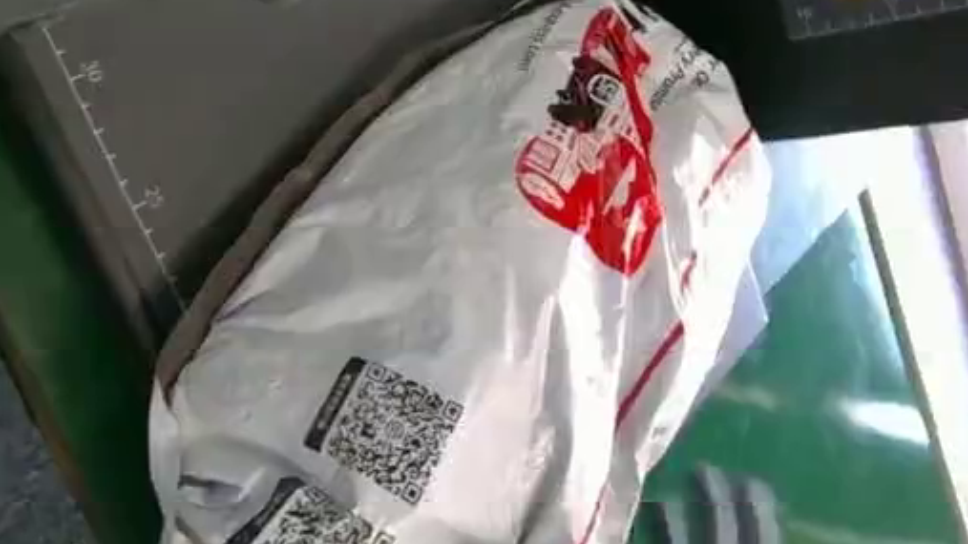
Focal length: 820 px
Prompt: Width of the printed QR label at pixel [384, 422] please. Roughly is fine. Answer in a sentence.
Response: To grasp the printed QR label at pixel [384, 422], the gripper must open about 40 mm.

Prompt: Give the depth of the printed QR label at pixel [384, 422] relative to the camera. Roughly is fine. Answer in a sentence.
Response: The distance from the camera to the printed QR label at pixel [384, 422] is 252 mm.

